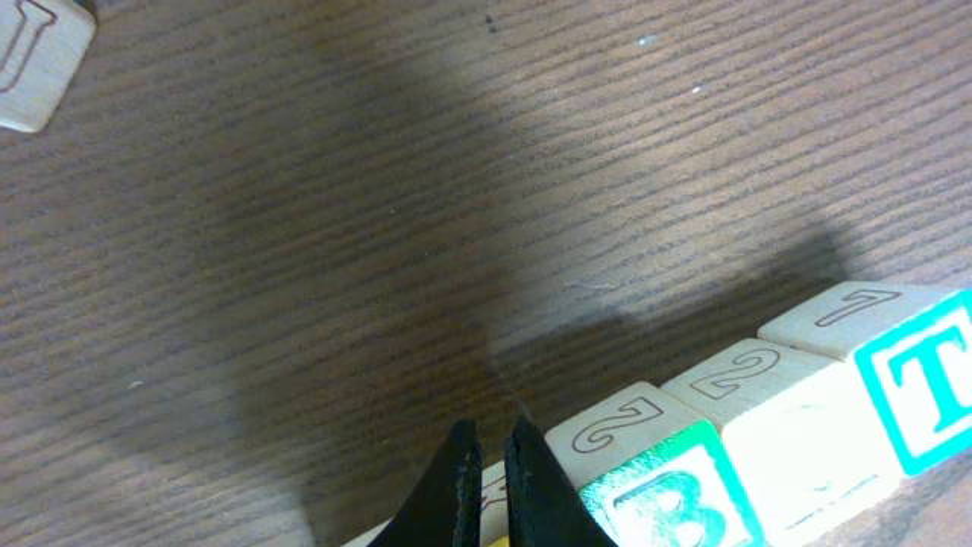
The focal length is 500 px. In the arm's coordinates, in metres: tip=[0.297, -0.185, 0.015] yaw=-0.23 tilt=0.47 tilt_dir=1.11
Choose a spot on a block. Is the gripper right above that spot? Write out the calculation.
Block: at (640, 453)
Where the gripper would land: (473, 413)
Error right in the picture ≈ 0.030 m
Error up in the picture ≈ 0.000 m
Picture right, in the arm's axes = (cos(yaw), sin(yaw)) = (cos(-0.23), sin(-0.23)) = (0.974, -0.228)
Picture up, in the arm's axes = (-sin(yaw), cos(yaw)) = (0.228, 0.974)
Move = error right * picture right + error up * picture up = 0.030 * (0.974, -0.228) + 0.000 * (0.228, 0.974) = (0.029, -0.007) m
Target = tip + move = (0.297, -0.185) + (0.029, -0.007) = (0.326, -0.192) m
Distance to move = sqrt(0.029^2 + (-0.007)^2) = 0.030 m
Lined up (within 0.02 m)? 0.030 >= 0.02, so no
